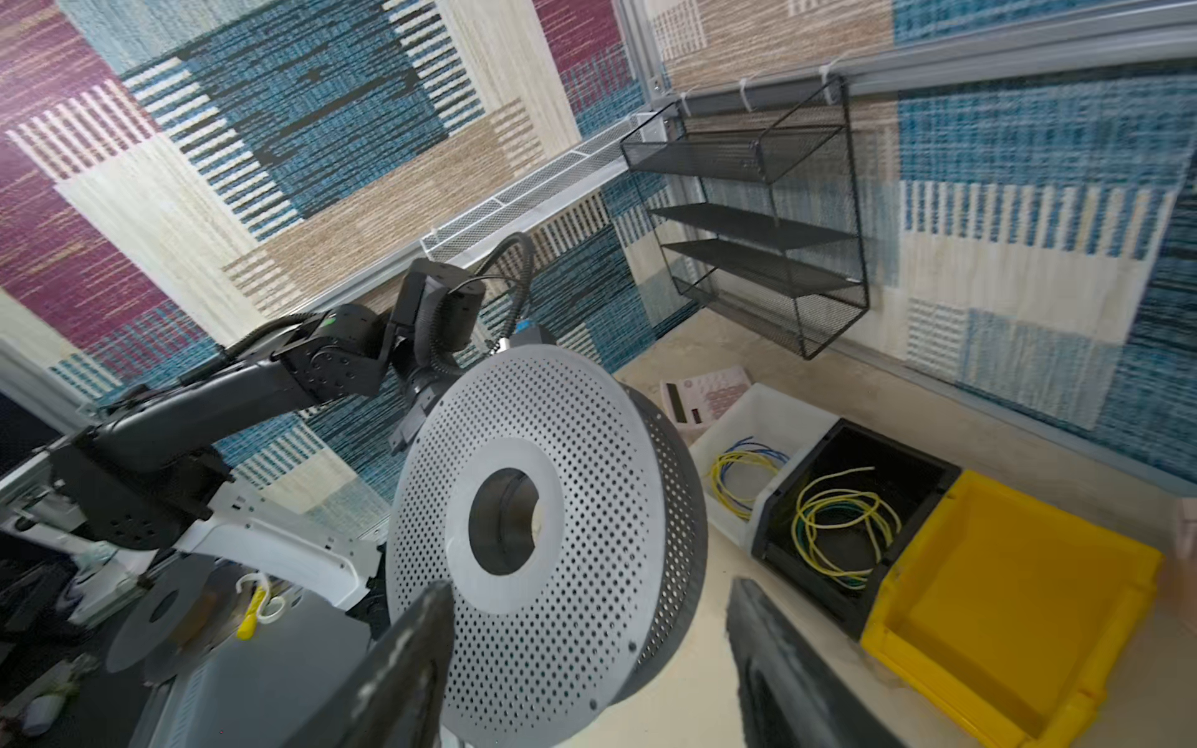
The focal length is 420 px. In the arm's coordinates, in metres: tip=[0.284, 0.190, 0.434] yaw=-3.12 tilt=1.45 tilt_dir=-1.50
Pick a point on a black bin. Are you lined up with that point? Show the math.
Black bin: pixel (771, 512)
Where the gripper would land, going straight down: below the picture
Gap right in the picture ≈ 0.077 m
Gap up in the picture ≈ 0.247 m
Picture right, in the arm's axes = (cos(yaw), sin(yaw)) = (cos(-3.12), sin(-3.12)) = (-1.000, -0.022)
Picture up, in the arm's axes = (-sin(yaw), cos(yaw)) = (0.022, -1.000)
Move = gap right × picture right + gap up × picture up = 0.077 × (-1.000, -0.022) + 0.247 × (0.022, -1.000) = (-0.072, -0.249) m
Target = tip + move = (0.284, 0.190) + (-0.072, -0.249) = (0.212, -0.059) m
Distance to move = √((-0.072)² + (-0.249)²) = 0.259 m
Lined up (within 0.02 m)? 0.259 ≥ 0.02, so no
